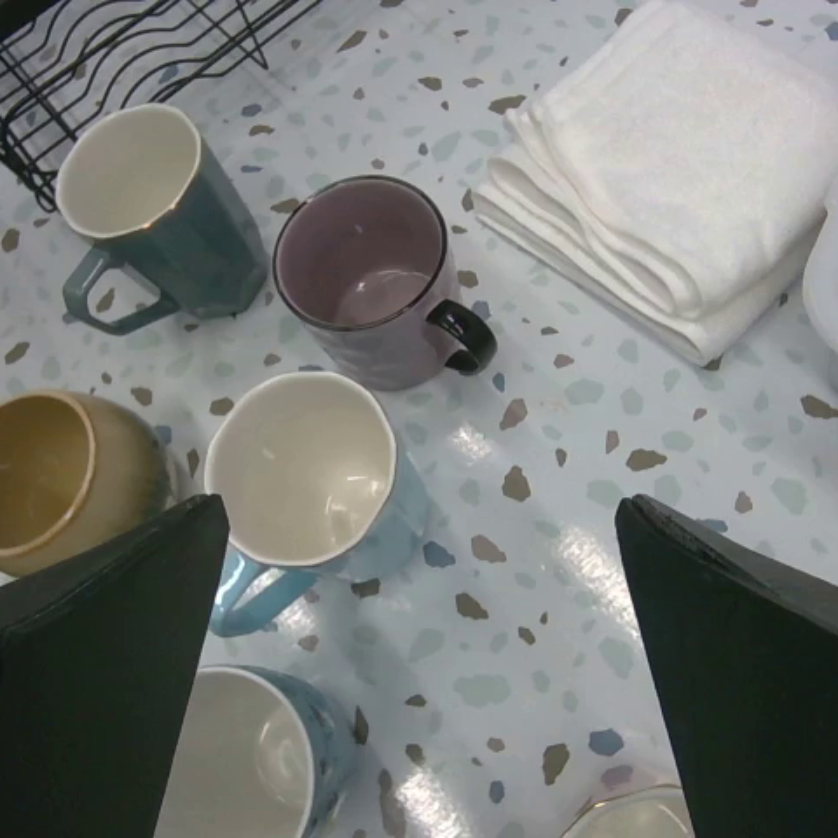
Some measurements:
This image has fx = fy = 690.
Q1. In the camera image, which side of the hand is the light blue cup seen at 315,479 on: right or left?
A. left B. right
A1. A

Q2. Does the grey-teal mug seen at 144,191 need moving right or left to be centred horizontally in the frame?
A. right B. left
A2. A

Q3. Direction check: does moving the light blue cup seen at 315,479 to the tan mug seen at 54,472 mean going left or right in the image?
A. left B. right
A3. A

